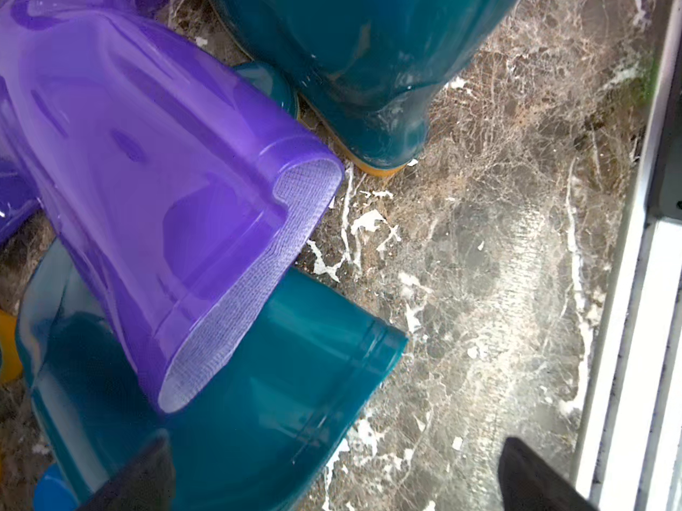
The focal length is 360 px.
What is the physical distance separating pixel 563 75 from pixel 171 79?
0.929ft

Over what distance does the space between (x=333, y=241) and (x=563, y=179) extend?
0.18 m

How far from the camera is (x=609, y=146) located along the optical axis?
0.909 ft

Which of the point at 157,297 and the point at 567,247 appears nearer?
the point at 157,297

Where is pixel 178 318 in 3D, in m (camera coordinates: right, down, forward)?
(-0.072, 0.026, 0.160)

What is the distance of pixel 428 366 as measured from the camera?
0.28 meters

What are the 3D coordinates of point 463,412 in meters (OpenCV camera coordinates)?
(0.092, 0.111, 0.277)

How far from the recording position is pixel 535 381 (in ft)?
0.90

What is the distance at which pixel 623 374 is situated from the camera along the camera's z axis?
10.55 inches

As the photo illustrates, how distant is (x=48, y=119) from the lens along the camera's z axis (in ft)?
0.58

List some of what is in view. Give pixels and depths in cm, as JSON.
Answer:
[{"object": "toppled teal boot", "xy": [265, 404], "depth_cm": 18.8}]

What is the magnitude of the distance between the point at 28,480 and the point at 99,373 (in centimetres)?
23.0

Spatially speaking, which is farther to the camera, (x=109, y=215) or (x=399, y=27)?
(x=109, y=215)

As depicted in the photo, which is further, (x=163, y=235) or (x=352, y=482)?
(x=352, y=482)

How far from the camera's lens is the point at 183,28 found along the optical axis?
12.57 inches

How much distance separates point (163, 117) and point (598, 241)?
0.982 ft

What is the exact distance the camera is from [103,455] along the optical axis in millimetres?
149

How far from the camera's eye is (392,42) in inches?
4.84
